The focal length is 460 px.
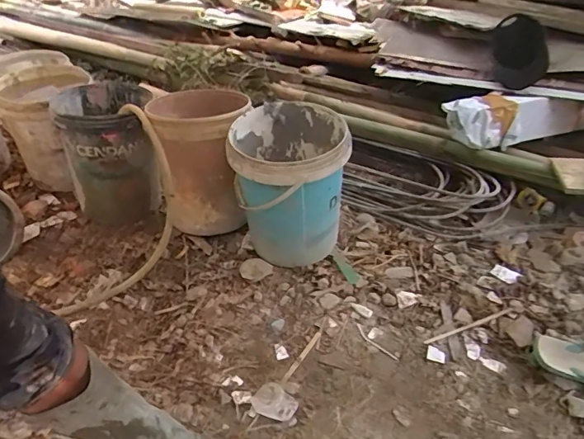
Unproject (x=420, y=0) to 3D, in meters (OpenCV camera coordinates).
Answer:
(0.615, -1.050, 2.222)

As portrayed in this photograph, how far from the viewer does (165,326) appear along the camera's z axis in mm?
1160

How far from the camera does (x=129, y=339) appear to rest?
3.719ft

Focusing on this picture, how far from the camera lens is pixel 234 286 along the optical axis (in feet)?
4.122

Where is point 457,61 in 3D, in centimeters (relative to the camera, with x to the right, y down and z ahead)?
(64.0, -61.1, 179.3)

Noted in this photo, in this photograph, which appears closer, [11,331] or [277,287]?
[11,331]

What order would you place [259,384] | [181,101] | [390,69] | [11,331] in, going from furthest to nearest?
1. [390,69]
2. [181,101]
3. [259,384]
4. [11,331]

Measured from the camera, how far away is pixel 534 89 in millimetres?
1609

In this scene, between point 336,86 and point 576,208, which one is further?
point 336,86

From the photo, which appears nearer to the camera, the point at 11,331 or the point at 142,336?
the point at 11,331

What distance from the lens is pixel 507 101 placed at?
159.5 centimetres

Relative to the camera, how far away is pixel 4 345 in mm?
548

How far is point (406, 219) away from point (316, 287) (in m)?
0.390

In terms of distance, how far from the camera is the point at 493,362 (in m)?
1.078

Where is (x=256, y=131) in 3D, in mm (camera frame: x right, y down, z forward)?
(-99, -244, 1284)

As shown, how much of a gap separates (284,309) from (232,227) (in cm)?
31.3

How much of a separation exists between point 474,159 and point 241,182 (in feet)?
2.732

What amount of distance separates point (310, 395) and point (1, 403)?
1.942 feet

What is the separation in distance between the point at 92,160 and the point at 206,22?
1.410m

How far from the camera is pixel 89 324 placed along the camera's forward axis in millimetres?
1161

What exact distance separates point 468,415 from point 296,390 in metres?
0.364

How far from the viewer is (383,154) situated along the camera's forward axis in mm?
1736

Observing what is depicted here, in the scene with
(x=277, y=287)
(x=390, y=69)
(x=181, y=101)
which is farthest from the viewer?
(x=390, y=69)
